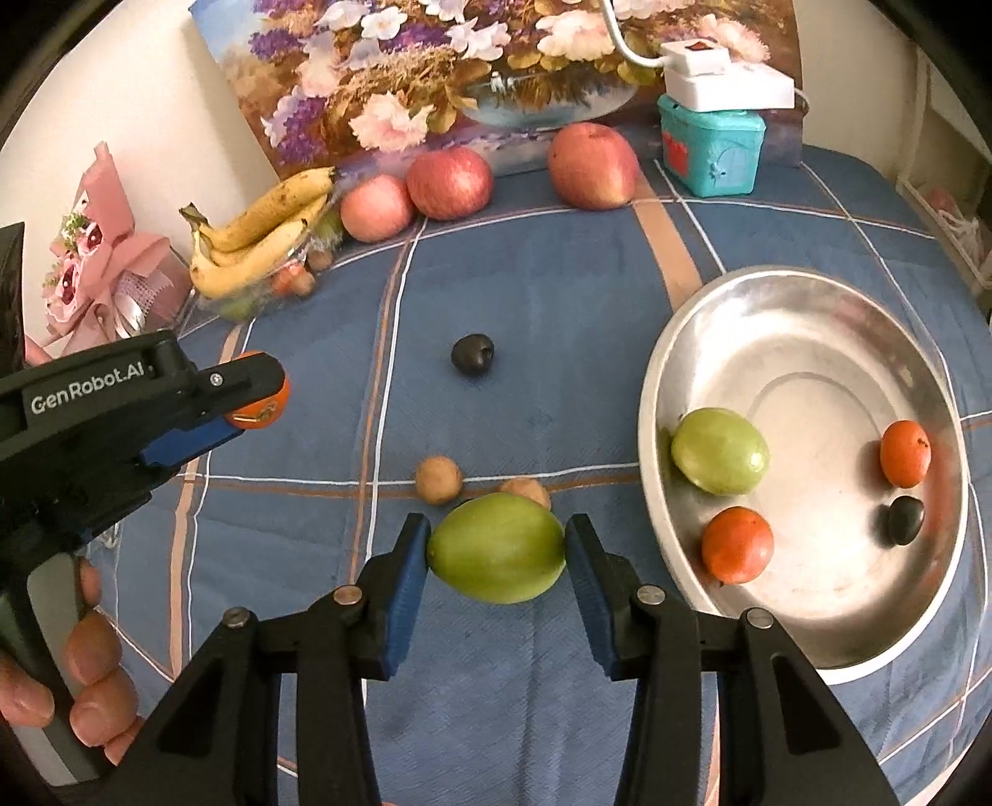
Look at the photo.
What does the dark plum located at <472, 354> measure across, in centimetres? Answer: Looks like 2.7 centimetres.
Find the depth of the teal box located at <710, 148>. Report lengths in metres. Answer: About 0.204 metres.
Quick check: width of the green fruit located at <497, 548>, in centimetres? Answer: My estimate is 4.2 centimetres.
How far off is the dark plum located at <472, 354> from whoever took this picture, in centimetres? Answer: It's roughly 22.1 centimetres from the lens.
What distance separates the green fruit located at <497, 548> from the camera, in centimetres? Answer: Roughly 10.7 centimetres.
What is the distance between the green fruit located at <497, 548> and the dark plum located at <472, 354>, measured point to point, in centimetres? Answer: I get 13.9 centimetres.
